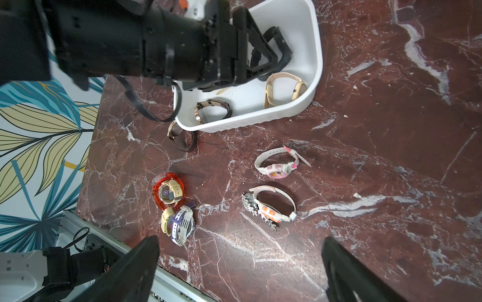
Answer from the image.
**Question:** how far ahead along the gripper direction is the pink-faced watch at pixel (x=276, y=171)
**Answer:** Around 15.1 centimetres

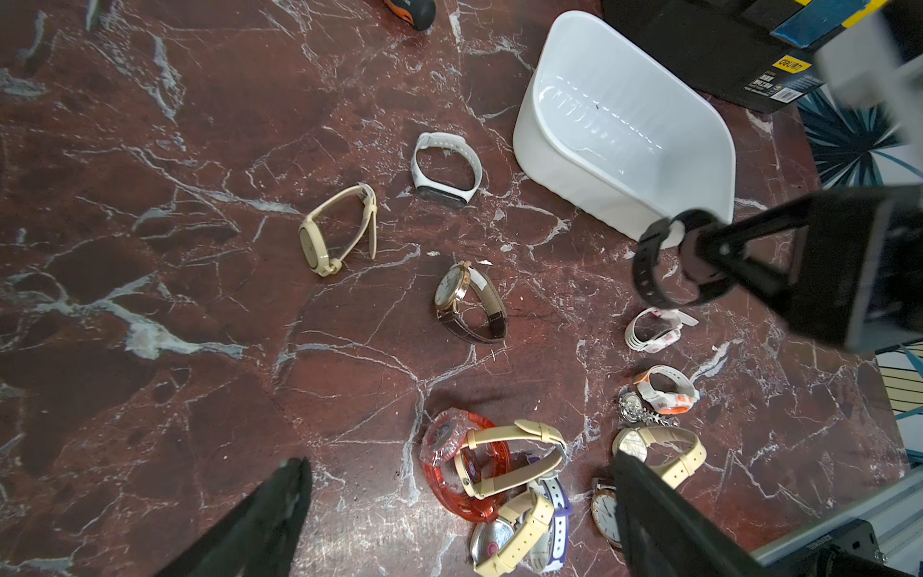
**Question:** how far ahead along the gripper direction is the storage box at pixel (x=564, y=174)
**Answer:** Around 25.1 centimetres

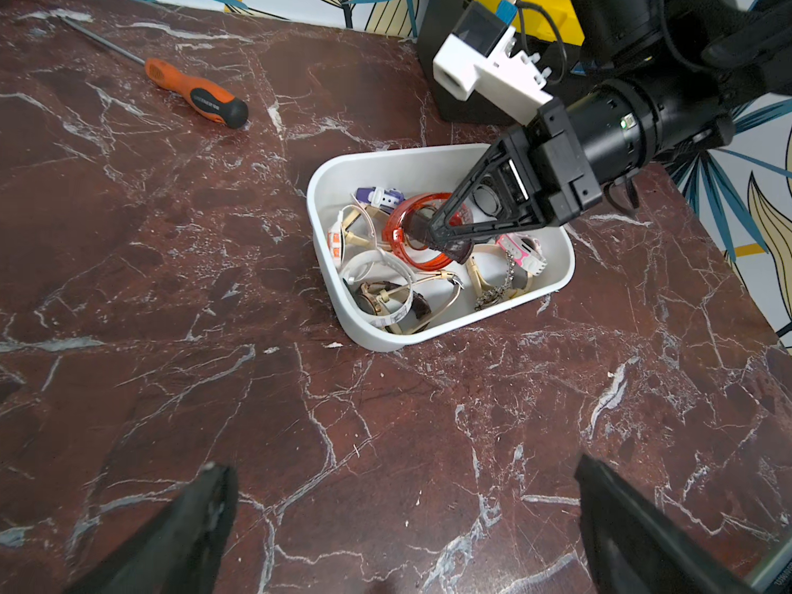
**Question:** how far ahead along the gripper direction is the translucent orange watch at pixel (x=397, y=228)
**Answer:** Around 22.7 centimetres

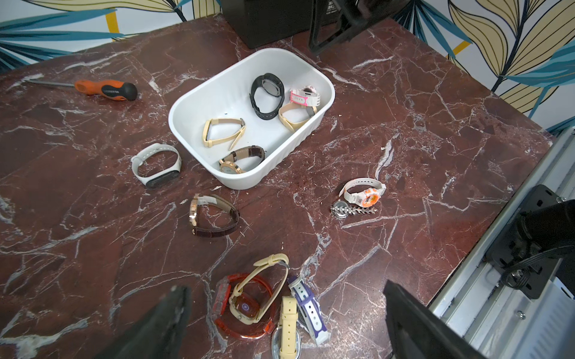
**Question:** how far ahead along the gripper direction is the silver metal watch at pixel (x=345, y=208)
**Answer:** Around 19.1 centimetres

